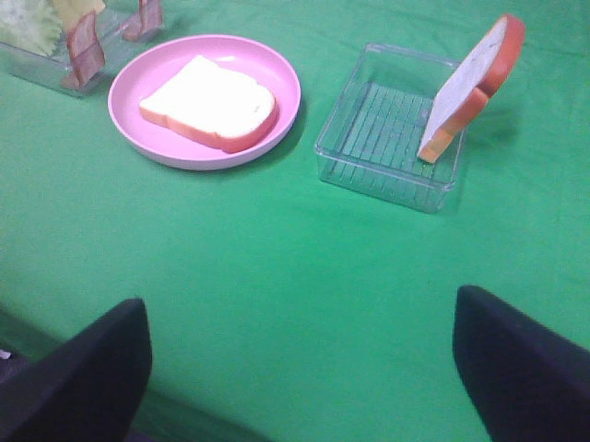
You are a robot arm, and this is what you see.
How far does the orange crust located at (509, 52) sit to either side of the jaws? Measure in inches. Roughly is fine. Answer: 7 in right
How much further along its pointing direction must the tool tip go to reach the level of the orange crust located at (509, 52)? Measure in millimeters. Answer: 313 mm
